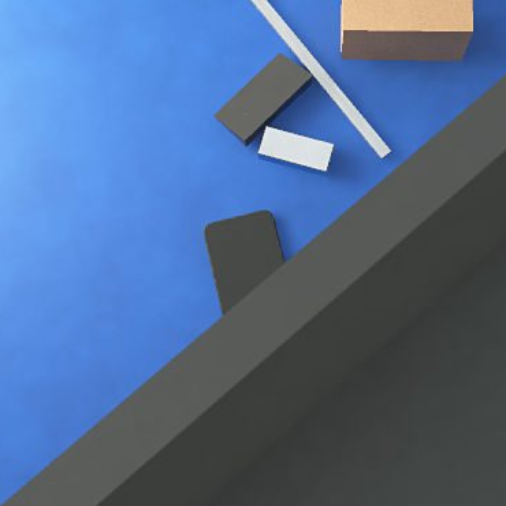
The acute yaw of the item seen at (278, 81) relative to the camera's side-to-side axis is 45 degrees.
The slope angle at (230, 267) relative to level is 0 degrees.
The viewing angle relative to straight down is 12 degrees.
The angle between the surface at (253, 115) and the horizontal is 23 degrees.
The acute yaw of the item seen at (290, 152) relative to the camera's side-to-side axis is 16 degrees.
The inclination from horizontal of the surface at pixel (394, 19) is 0 degrees.
